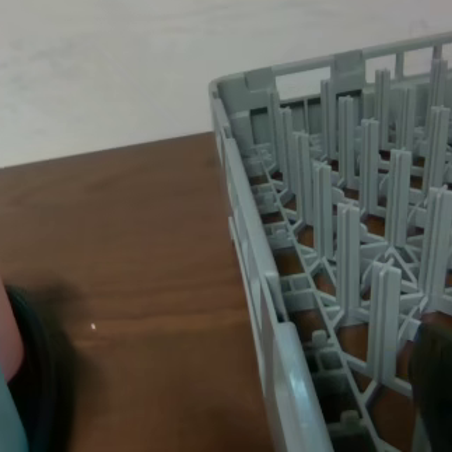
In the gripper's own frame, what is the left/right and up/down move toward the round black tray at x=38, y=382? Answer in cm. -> left: 9.1 centimetres / down: 15.8 centimetres
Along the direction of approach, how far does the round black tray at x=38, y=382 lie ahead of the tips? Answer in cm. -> 14.3 centimetres
